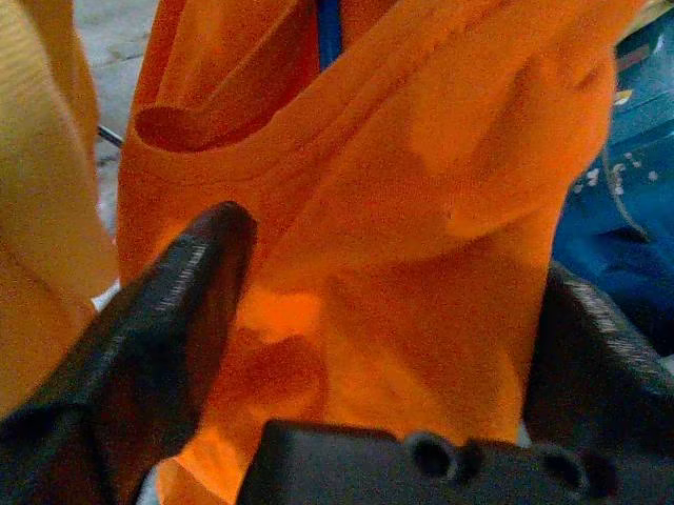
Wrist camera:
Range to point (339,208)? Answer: 8.8 cm
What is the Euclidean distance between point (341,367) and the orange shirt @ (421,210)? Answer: 4.6 cm
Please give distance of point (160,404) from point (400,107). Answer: 6.2 cm
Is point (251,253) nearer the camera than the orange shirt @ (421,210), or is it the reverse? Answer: the orange shirt @ (421,210)
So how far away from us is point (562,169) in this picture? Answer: 7.3 cm
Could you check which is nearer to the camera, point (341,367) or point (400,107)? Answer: point (400,107)
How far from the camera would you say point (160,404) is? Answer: 6.4 cm
